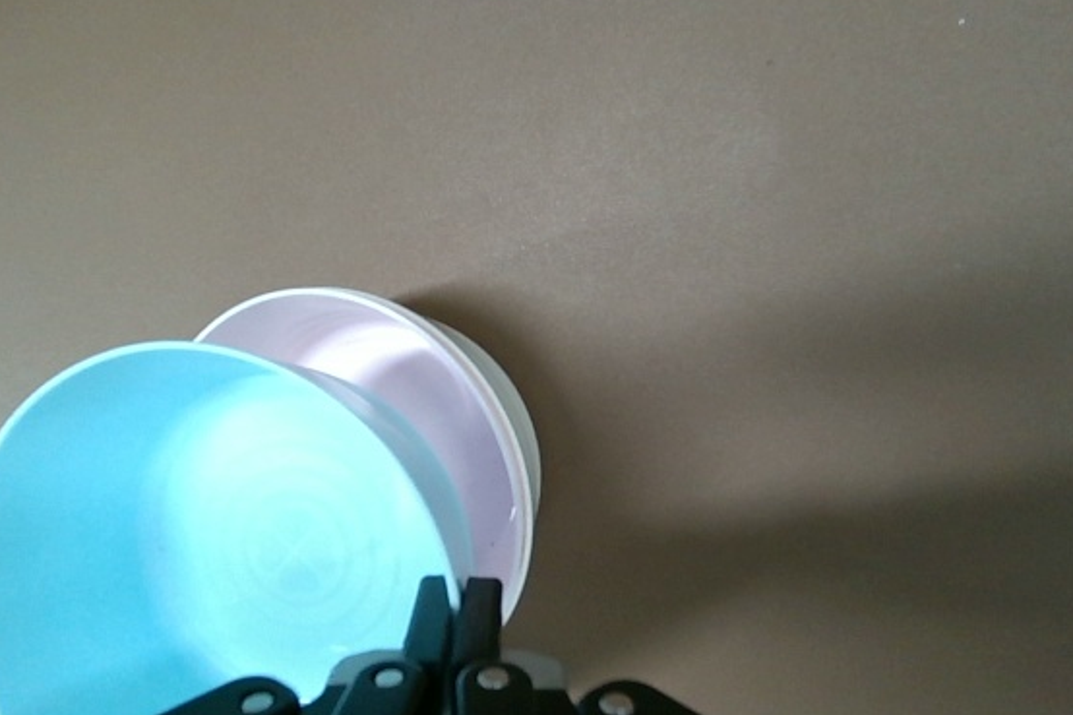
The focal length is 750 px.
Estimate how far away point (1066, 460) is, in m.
0.193
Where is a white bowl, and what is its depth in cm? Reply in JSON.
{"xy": [514, 435], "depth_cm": 22.3}
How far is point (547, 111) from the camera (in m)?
0.230
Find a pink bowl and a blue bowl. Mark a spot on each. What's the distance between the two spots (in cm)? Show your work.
Pink bowl: at (399, 371), depth: about 24.6 cm
Blue bowl: at (181, 543), depth: about 19.7 cm
Gap across the image: about 6.7 cm
Depth gap = 24.6 - 19.7 = 4.9 cm
Straight-line distance = sqrt(gap across the image^2 + depth gap^2) = sqrt(6.7^2 + 4.9^2) = 8.3 cm
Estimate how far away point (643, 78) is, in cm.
21.9
